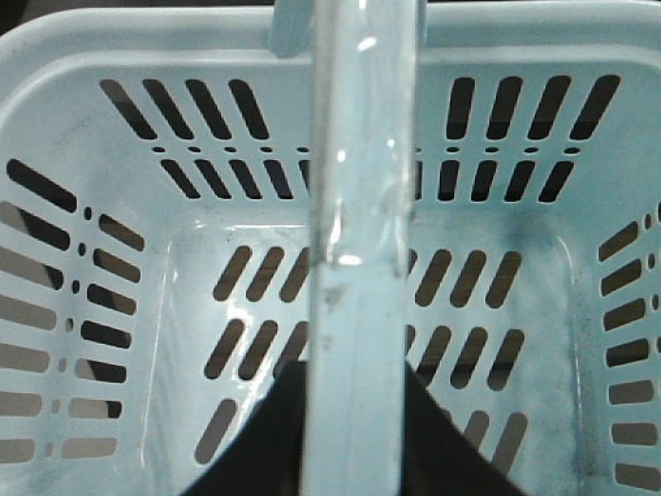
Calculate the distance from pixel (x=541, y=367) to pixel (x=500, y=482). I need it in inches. Roughly 10.1 in
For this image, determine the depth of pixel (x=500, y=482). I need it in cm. Roughly 7.4 cm
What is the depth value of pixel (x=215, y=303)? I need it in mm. Roughly 341 mm
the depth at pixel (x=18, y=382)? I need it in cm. Roughly 25.2 cm
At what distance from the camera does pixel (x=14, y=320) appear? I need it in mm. Roughly 253 mm
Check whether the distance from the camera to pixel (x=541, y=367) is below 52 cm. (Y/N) Y
